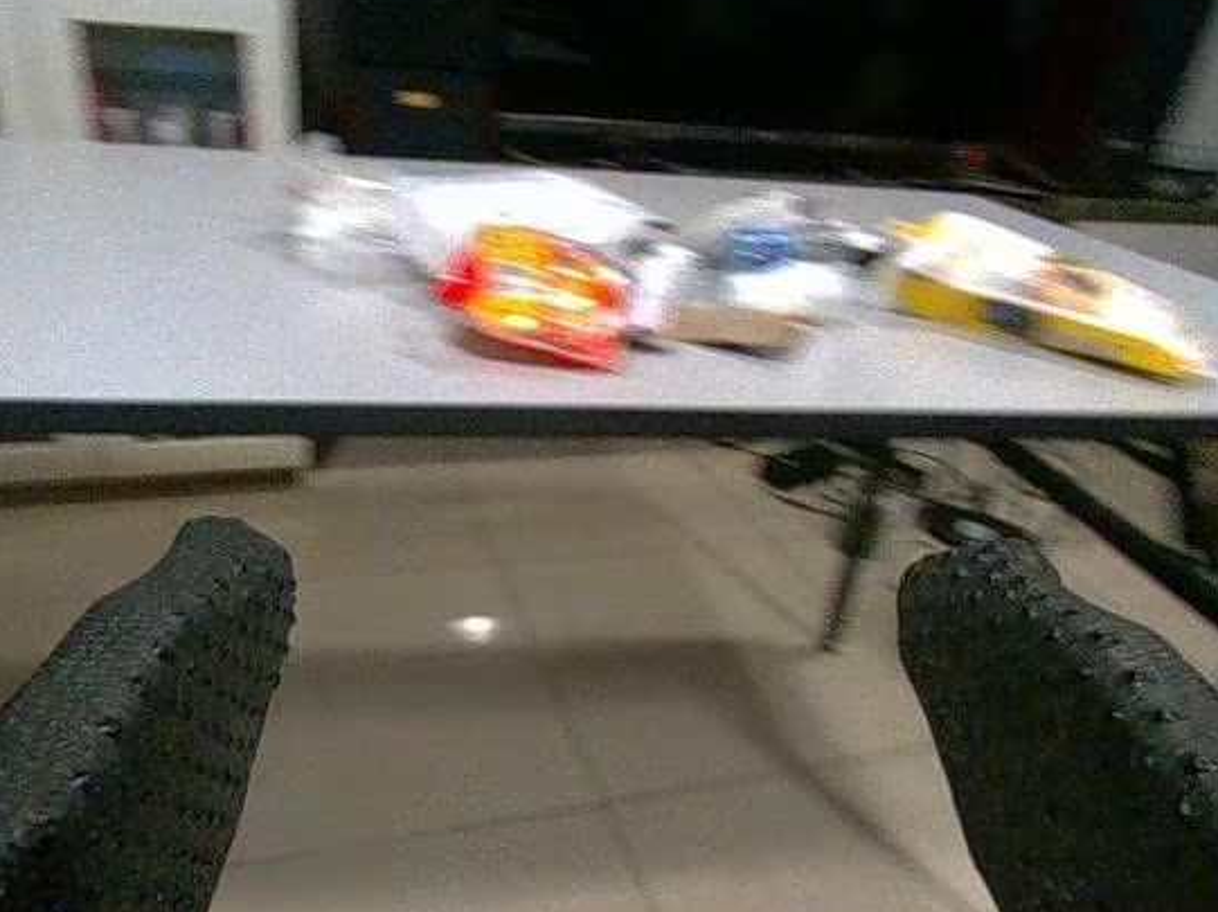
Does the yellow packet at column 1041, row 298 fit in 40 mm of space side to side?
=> no
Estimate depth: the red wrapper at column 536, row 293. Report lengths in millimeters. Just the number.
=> 500
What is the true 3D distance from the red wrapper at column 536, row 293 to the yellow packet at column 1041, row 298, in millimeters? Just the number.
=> 344
